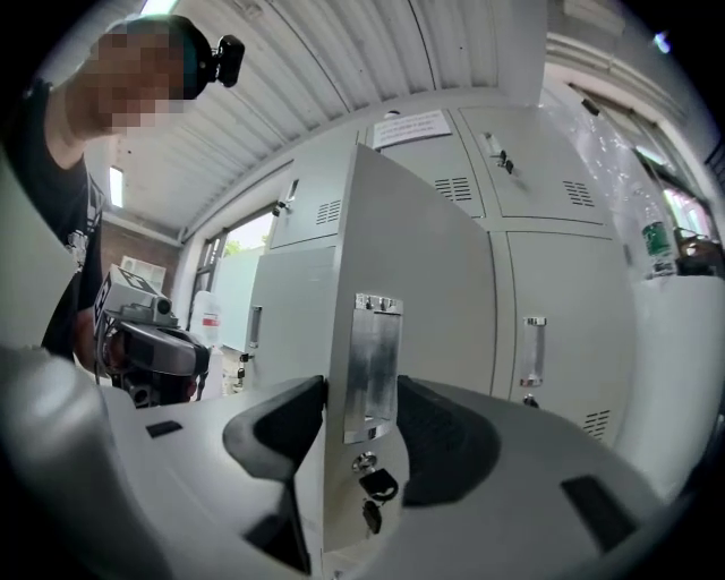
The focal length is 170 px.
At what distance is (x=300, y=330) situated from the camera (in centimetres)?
35.5

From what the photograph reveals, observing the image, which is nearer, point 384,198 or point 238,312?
point 384,198

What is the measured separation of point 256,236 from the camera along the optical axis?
1.939 m

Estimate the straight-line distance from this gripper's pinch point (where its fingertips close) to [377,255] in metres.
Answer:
0.080

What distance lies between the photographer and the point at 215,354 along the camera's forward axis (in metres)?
1.108

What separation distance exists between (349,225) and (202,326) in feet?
5.217

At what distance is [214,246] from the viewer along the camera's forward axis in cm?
255.6

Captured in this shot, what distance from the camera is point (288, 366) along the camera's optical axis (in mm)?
347

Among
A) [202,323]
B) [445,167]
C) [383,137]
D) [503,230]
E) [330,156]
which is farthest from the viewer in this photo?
[202,323]

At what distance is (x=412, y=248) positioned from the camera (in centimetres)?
12.2

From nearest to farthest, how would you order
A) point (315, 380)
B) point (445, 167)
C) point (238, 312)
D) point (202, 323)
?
1. point (315, 380)
2. point (445, 167)
3. point (202, 323)
4. point (238, 312)

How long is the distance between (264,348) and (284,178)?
1834 mm

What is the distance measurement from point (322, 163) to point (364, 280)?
0.569m

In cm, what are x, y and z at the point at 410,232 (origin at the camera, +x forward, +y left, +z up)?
(12.3, -3.8, 4.6)

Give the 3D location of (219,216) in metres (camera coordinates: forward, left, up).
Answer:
(2.054, 2.167, 1.167)

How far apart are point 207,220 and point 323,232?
10.813ft

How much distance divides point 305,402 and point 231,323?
2318mm

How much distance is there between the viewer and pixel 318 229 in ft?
1.328

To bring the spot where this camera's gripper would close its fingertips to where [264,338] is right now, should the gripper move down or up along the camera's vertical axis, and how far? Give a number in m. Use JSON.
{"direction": "down", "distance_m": 0.059}

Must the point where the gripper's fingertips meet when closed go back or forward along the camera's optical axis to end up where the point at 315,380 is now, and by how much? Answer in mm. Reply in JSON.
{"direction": "back", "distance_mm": 19}

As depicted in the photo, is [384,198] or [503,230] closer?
[384,198]

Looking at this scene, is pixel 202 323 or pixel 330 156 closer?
pixel 330 156

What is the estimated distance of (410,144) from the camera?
1.145 feet

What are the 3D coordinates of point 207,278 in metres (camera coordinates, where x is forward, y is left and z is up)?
(2.357, 2.620, 0.257)

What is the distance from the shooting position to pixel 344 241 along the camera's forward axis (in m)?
0.104

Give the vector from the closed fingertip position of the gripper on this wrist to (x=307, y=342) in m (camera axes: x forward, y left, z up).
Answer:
(0.237, 0.105, -0.051)

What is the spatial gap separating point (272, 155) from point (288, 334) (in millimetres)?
2061
